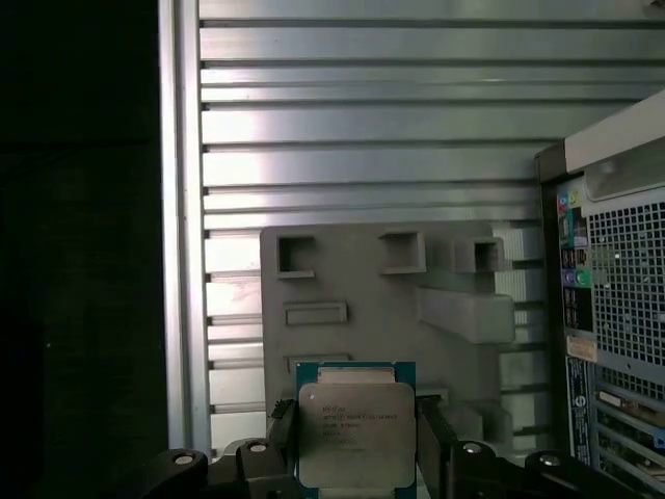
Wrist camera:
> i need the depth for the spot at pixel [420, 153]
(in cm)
39.3 centimeters
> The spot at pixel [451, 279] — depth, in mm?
385 millimeters
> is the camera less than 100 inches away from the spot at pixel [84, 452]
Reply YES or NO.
YES
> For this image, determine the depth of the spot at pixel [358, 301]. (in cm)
37.8 centimeters
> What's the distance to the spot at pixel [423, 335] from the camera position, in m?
0.380 meters
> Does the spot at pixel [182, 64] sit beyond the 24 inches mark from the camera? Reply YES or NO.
NO
